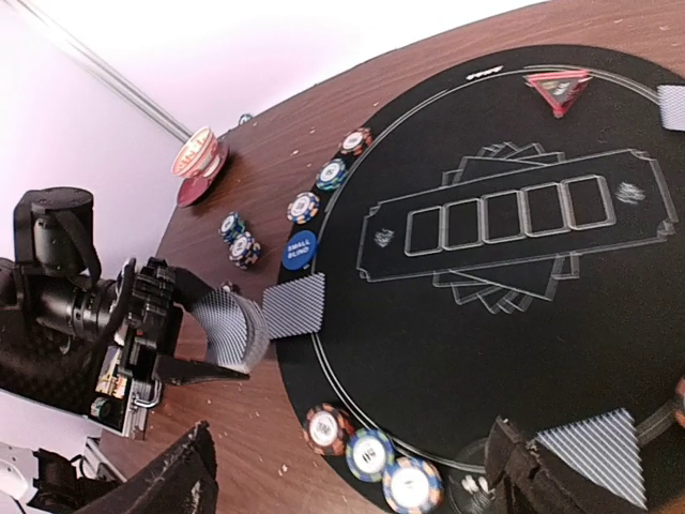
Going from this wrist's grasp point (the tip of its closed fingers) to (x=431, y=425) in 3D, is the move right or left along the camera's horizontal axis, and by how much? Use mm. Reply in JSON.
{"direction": "right", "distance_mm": 57}

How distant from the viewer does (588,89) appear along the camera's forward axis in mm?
275

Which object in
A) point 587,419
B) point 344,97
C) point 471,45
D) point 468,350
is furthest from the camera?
point 344,97

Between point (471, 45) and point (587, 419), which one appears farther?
point (471, 45)

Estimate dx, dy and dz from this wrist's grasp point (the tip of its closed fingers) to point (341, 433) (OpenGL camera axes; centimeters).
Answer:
(-0.6, -8.1, -16.2)

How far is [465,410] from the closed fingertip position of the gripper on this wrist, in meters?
0.162

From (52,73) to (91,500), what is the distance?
0.806 metres

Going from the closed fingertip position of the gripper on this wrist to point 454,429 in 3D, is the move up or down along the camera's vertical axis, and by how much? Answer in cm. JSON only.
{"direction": "down", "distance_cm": 6.5}

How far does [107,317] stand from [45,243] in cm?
7.7

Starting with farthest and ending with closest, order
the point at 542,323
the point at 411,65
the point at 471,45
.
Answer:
the point at 411,65 > the point at 471,45 > the point at 542,323

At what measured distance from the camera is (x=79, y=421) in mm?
531

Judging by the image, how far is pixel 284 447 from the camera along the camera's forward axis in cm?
29.4

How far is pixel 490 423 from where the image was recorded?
0.210 m

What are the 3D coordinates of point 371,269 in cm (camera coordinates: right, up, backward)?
(2.2, -1.3, -33.0)

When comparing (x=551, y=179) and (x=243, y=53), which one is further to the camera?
(x=243, y=53)

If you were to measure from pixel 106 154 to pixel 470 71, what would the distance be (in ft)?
2.369

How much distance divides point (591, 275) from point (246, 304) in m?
0.246

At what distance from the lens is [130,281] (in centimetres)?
18.7

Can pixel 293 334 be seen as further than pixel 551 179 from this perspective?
Yes

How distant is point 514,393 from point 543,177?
175 millimetres

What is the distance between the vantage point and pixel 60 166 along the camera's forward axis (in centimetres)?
55.8

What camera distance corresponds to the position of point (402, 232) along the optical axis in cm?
33.0

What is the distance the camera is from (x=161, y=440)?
15.65 inches

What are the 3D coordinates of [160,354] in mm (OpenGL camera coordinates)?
(-140, -75, -240)

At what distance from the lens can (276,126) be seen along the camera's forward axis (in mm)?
603

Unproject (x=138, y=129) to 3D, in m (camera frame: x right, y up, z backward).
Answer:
(-0.490, 0.294, -0.720)

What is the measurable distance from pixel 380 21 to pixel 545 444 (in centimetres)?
58.8
